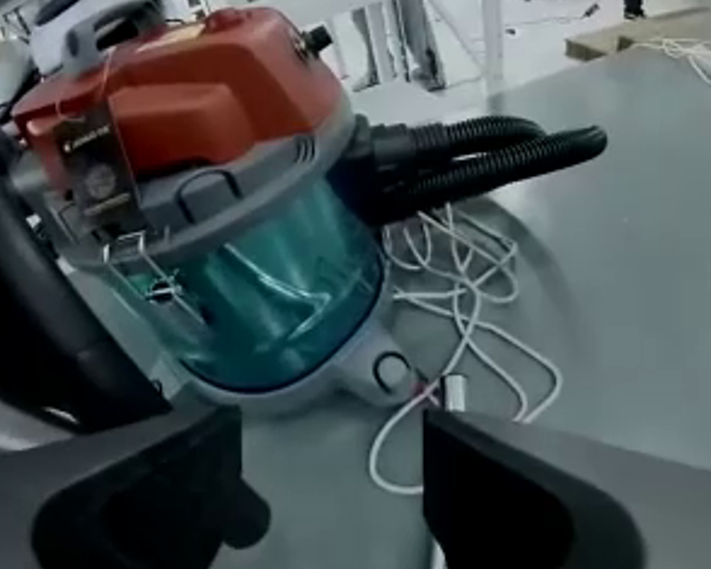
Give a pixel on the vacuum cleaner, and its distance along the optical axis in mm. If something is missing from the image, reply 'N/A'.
(197, 190), 220 millimetres
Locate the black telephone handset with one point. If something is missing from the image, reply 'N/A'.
N/A
